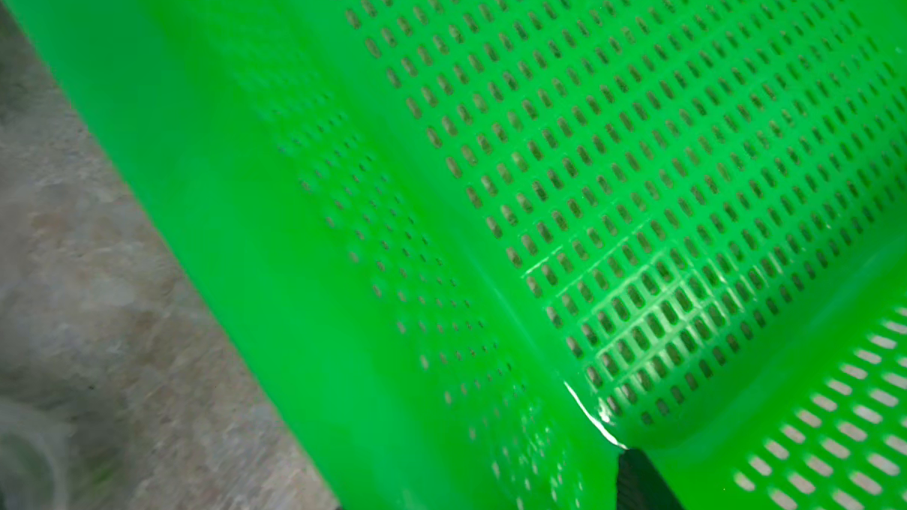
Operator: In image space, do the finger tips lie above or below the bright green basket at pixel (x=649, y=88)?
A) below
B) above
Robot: A
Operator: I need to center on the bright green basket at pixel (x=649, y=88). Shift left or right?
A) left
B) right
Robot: B
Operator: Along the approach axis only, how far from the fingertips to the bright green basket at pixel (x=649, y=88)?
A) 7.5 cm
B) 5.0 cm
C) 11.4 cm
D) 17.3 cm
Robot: C
